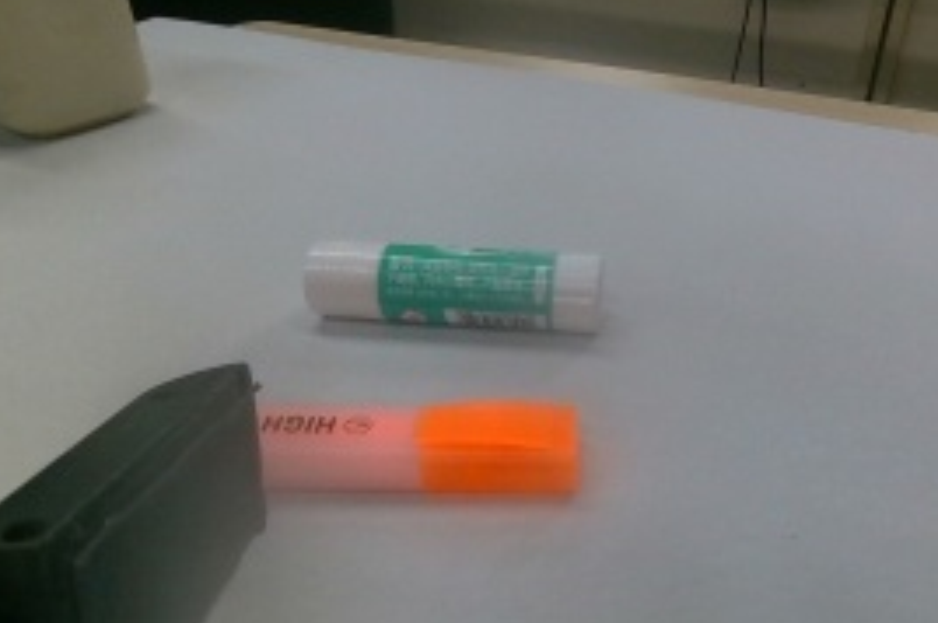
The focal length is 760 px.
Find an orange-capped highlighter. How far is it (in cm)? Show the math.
Pixel: (481, 449)
Edge pixels: (420, 407), (420, 491)
Apparent size = 491 - 407 = 84 px
Physical size ≈ 2.1 cm
Distance from the camera = focal length × physical size / apparent size = 760 × 2.1 / 84 = 19.0 cm
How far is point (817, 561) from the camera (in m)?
0.17
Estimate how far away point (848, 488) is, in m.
0.19
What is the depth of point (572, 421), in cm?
19.5
